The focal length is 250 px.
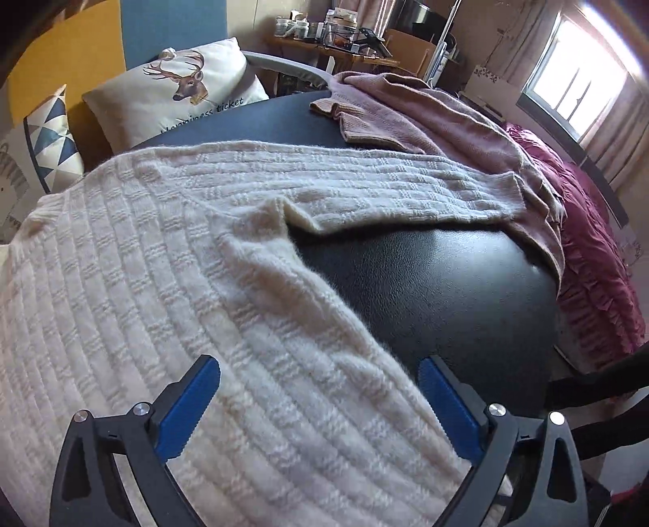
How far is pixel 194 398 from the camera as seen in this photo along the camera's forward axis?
0.275ft

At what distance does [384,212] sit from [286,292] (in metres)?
0.115

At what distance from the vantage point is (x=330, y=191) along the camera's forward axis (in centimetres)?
20.6

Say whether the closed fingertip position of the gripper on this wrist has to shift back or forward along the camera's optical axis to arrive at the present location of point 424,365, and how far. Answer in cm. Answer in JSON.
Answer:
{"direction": "back", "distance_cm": 2.8}

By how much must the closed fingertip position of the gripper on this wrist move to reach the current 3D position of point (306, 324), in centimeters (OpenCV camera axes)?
(-0.7, -1.2, 0.6)

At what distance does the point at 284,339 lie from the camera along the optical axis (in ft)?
0.435

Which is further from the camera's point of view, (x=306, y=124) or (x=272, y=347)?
(x=306, y=124)

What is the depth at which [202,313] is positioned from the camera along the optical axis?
0.132 m

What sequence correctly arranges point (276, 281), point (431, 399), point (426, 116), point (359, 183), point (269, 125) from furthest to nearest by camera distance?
point (426, 116)
point (269, 125)
point (359, 183)
point (276, 281)
point (431, 399)

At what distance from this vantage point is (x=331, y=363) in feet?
0.423

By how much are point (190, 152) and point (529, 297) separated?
397 millimetres

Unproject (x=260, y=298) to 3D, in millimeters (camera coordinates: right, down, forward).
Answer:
(-34, 9, 142)

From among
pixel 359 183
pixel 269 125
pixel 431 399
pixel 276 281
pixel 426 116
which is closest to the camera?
pixel 431 399

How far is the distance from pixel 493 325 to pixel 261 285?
196mm

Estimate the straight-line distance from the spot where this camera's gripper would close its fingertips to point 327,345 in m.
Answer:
0.006

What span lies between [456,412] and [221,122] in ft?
1.215

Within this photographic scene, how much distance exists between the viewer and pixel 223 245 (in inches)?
6.20

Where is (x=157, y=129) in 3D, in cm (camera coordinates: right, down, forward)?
(-39.4, -37.4, 42.6)

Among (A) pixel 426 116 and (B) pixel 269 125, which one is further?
(A) pixel 426 116

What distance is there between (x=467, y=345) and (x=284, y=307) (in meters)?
0.142

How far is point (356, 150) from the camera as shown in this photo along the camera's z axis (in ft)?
0.841

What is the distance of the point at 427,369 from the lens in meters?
0.099

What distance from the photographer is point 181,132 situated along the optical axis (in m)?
0.241

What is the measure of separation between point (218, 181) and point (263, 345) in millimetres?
146

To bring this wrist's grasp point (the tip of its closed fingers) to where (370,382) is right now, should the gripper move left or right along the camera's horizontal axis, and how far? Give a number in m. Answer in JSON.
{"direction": "right", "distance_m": 0.028}

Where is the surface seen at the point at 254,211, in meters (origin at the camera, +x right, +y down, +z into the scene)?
(-0.047, -0.052, 0.172)
